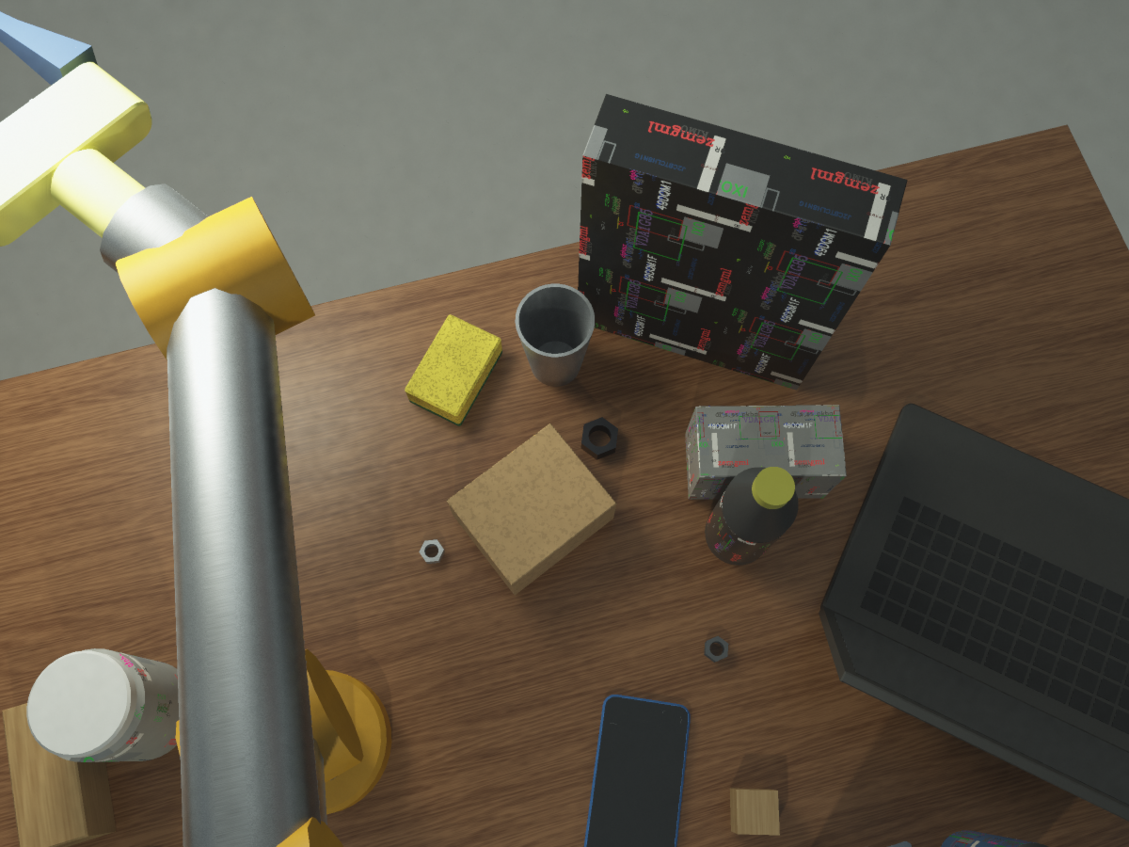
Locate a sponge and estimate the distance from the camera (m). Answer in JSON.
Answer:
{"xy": [454, 370], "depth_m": 0.941}

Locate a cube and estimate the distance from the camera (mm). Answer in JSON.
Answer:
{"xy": [755, 811], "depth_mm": 823}

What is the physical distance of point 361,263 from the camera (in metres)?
1.902

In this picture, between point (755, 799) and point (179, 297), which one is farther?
point (755, 799)

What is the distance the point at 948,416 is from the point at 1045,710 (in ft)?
0.893

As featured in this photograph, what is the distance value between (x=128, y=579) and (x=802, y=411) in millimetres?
615

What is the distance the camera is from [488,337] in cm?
95.1

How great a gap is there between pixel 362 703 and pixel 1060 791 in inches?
23.32

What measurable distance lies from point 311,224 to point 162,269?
133.6 centimetres

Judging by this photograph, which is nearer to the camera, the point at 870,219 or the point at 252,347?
the point at 252,347

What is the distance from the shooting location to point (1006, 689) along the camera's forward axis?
874mm

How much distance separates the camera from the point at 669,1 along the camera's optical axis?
6.848ft

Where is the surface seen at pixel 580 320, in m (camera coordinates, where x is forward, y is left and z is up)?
(0.920, -0.015, 0.093)

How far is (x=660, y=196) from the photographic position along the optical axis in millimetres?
730

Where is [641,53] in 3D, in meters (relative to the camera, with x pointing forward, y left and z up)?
(2.048, -0.154, 0.744)

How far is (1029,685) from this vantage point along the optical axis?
874mm

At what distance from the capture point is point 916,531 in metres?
0.916

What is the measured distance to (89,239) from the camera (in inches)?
75.40

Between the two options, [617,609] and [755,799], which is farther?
[617,609]
